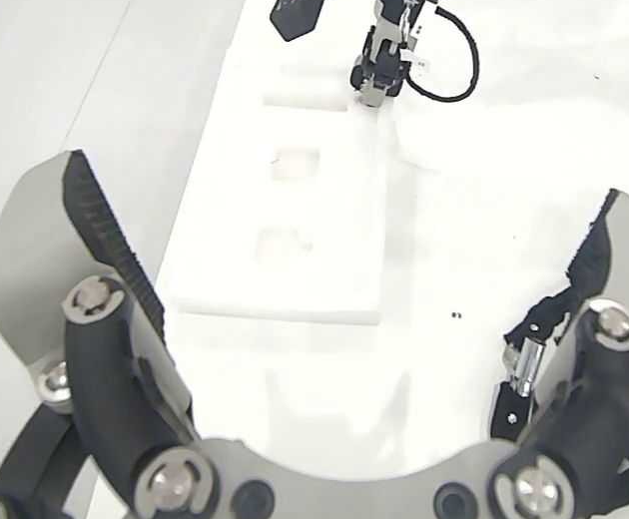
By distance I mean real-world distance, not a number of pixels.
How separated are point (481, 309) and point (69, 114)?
133.1 cm

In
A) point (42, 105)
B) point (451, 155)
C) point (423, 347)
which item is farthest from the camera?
point (42, 105)

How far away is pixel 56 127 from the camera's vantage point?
135.9cm

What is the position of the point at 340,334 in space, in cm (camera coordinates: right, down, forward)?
(2.6, 7.1, 47.9)

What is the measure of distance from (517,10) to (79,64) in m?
1.329

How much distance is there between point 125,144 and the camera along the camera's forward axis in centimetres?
131.3

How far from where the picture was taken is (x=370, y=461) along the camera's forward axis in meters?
0.441

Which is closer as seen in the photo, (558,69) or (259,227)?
(259,227)

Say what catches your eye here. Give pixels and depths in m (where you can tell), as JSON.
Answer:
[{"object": "chain lock", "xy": [534, 342]}, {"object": "foam block", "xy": [304, 245], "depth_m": 0.484}]

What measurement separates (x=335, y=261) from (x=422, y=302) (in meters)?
0.096

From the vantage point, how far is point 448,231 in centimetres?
50.2

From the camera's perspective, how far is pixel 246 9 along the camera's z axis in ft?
2.104

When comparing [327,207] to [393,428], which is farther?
[327,207]

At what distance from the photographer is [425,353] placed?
1.525 ft

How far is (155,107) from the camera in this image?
134.5 cm

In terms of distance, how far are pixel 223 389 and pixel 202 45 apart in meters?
1.230

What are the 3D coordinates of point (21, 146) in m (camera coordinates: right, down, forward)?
(-0.822, -0.314, 1.353)

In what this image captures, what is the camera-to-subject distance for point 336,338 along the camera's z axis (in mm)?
479
